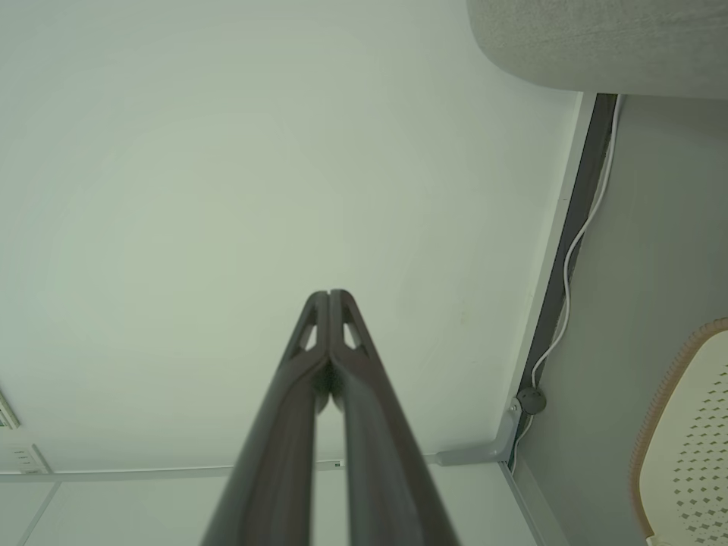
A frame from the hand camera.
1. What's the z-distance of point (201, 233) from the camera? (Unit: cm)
About 58.4 cm.
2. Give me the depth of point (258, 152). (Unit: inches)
About 21.1 in.
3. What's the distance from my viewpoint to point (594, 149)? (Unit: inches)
About 23.0 in.
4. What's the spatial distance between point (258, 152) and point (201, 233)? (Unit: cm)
About 16.4 cm.
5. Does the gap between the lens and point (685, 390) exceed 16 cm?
Yes.
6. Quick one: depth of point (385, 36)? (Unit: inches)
About 19.4 in.
